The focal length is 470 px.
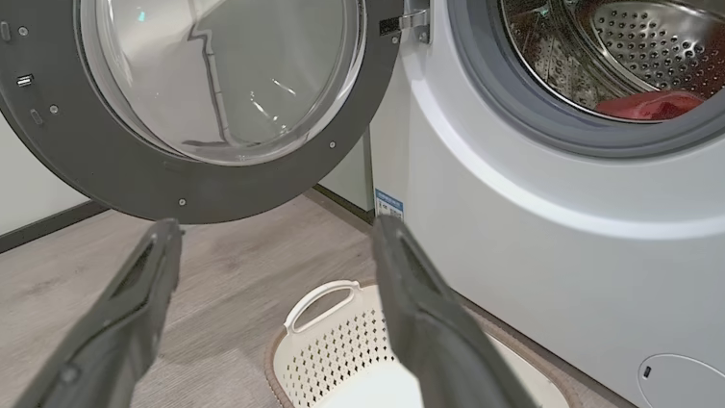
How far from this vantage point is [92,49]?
1.264 ft

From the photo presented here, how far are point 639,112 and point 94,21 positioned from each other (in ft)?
2.010

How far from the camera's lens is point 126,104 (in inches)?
16.78

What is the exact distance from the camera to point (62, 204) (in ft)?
3.418

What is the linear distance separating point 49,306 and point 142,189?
0.536 m

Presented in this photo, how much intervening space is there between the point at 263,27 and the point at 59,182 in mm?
853

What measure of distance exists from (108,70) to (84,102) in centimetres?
4.2

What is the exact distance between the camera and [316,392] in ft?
2.076

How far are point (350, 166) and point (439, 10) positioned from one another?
1.147 ft

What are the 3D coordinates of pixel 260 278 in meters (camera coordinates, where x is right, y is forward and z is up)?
(-0.191, 0.872, -0.141)

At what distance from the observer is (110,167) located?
0.458m

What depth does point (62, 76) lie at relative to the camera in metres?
0.389

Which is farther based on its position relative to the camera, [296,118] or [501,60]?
[501,60]

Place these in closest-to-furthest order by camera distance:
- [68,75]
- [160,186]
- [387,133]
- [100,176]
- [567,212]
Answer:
[68,75] → [100,176] → [160,186] → [567,212] → [387,133]

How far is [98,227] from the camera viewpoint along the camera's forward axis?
1.042 metres

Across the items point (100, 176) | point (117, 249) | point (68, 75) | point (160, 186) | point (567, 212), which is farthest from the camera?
point (117, 249)

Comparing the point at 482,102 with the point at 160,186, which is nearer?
the point at 160,186

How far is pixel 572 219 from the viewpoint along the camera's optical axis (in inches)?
22.67

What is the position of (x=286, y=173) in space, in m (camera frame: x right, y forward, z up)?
(-0.097, 0.592, 0.037)

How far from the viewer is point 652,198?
1.672ft

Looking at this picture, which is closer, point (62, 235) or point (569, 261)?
point (569, 261)

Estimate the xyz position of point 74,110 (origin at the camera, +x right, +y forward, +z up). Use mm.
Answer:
(-279, 409, 89)

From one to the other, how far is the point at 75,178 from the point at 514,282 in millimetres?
565
